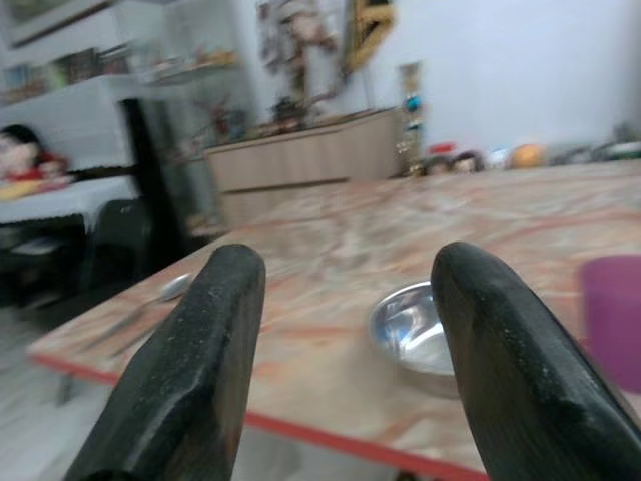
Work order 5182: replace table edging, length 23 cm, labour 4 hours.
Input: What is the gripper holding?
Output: Nothing, it looks empty
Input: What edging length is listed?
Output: The listed edging length is 23 cm.
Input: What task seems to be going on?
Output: The open gripper seems to be moving above a table with tableware on it, perhaps to pick something up.
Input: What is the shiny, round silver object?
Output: A metal bowl
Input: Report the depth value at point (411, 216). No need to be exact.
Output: about 30 inches
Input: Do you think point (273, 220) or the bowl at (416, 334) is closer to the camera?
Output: the bowl at (416, 334)
